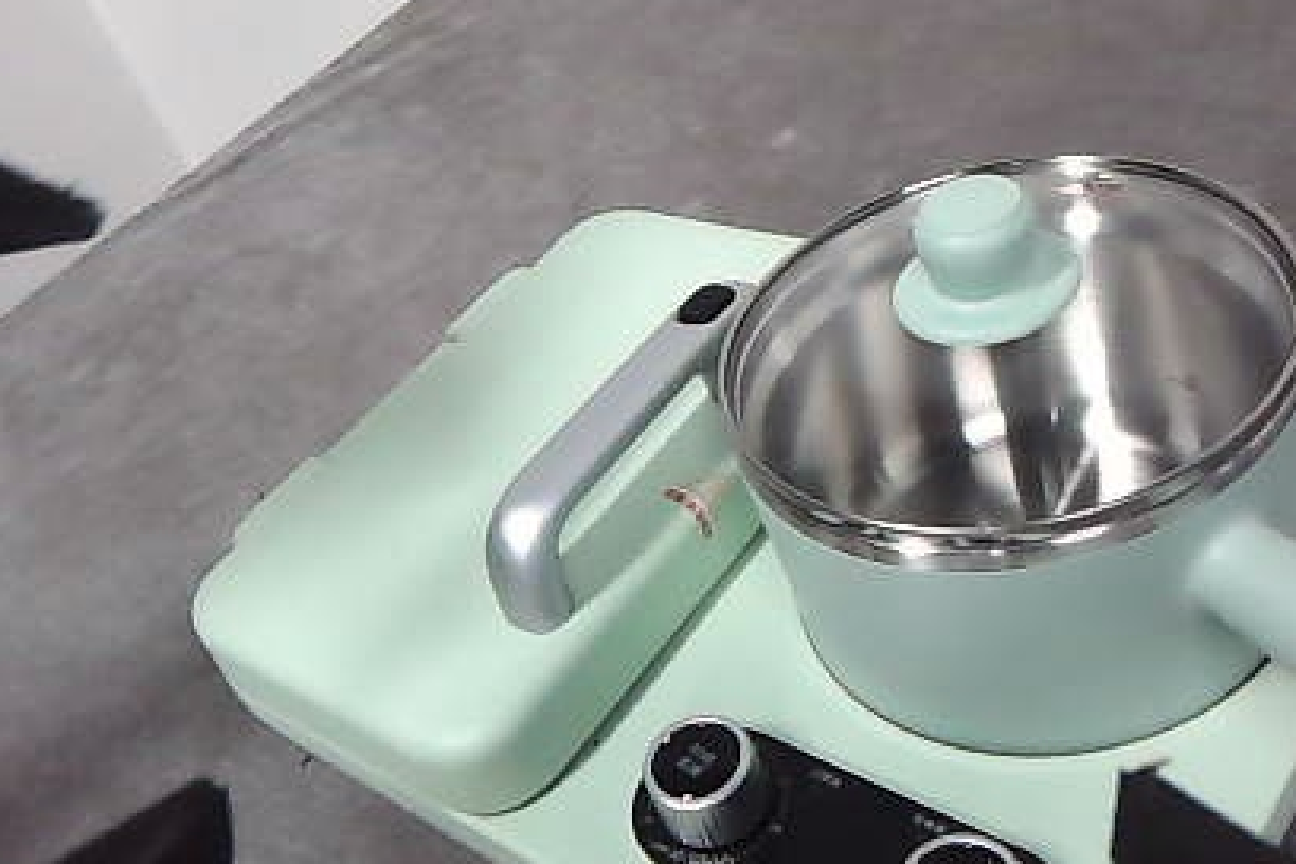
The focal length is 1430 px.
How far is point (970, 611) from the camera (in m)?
0.359
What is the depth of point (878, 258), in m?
0.430
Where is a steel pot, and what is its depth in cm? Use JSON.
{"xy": [1014, 395], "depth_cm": 38.8}
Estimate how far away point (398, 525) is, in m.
0.500
